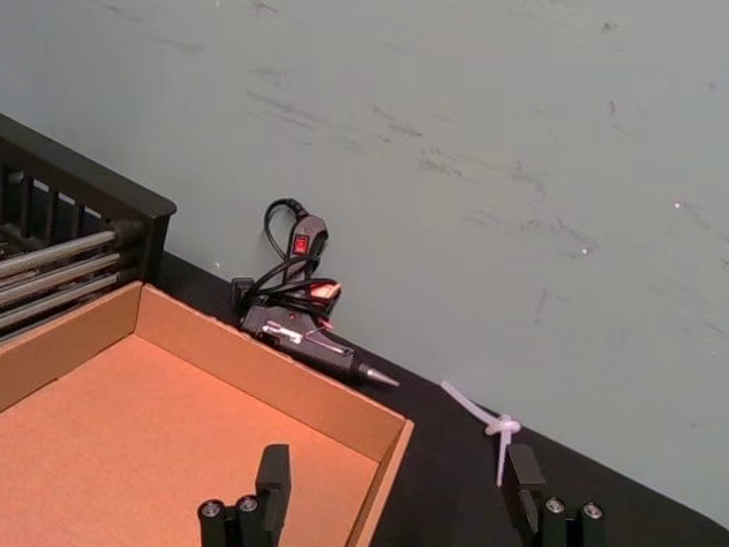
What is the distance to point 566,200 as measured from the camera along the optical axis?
1.167 ft

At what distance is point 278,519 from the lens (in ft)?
0.515

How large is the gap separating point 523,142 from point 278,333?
0.215 metres

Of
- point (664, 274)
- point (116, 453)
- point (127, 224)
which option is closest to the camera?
point (116, 453)

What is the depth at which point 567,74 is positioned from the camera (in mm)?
332

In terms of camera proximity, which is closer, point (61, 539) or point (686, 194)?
point (61, 539)

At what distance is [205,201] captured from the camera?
45.3 centimetres

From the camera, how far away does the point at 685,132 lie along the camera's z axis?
320 millimetres

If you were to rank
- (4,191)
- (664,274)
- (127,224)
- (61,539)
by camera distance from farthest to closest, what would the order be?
(4,191) > (664,274) > (127,224) > (61,539)

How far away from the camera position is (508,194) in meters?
0.367

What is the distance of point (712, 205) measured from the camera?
32.7cm

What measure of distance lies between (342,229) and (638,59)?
22.6cm

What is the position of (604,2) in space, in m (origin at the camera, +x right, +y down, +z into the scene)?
(0.141, -0.160, 0.314)

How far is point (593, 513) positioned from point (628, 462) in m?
0.301

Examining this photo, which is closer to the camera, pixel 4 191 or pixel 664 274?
pixel 664 274

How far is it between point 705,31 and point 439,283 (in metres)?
0.224

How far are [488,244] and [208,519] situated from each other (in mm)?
284

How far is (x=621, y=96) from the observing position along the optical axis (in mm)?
326

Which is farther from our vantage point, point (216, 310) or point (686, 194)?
point (216, 310)

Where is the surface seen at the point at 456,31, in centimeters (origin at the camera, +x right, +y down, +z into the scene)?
(5.9, -15.5, 34.7)

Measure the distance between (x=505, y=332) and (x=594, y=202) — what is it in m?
0.114

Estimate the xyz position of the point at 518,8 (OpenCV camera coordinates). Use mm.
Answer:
(95, -163, 331)

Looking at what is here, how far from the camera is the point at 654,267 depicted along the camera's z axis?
350mm
